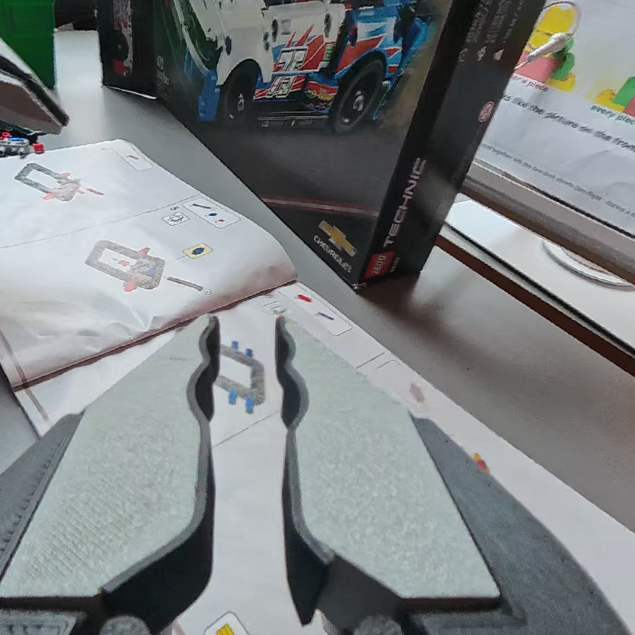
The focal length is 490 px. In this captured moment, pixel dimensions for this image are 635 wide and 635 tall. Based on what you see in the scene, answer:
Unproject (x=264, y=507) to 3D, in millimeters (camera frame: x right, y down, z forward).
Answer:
(-25, 84, 205)

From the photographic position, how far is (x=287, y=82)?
375mm

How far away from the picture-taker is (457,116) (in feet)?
0.999

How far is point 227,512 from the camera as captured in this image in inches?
7.82

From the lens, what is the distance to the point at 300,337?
12.4 cm

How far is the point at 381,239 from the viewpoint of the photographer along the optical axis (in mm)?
336

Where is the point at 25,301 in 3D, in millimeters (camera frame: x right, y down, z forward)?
(-170, -8, 263)

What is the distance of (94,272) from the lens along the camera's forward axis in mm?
301

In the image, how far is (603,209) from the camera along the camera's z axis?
33.3 cm

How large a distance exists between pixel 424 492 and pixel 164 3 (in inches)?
22.01

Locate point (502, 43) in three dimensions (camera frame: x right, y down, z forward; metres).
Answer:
(0.092, -0.139, 0.289)

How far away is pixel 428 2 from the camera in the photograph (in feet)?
0.881

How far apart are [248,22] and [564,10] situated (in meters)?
0.215

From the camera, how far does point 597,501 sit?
0.843 feet
